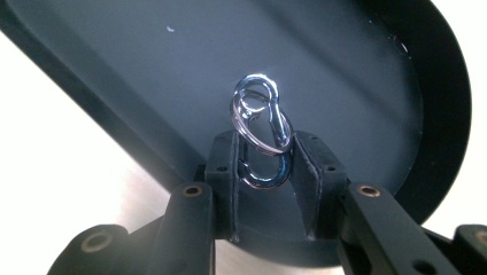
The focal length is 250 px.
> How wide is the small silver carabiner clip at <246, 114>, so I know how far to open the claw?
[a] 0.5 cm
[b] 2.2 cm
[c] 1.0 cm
[b]
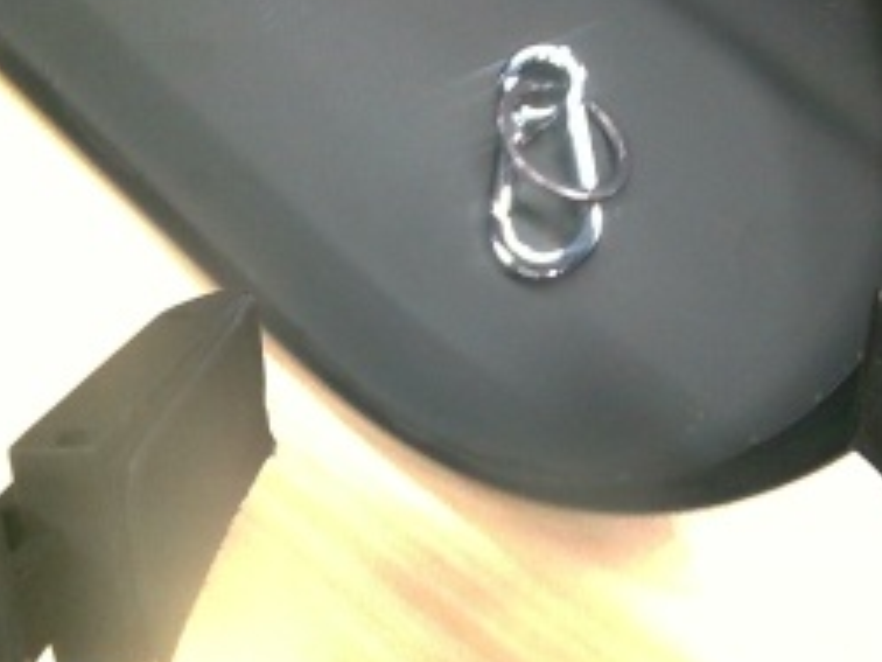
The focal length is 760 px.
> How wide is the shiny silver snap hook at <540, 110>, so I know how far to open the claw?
2.8 cm
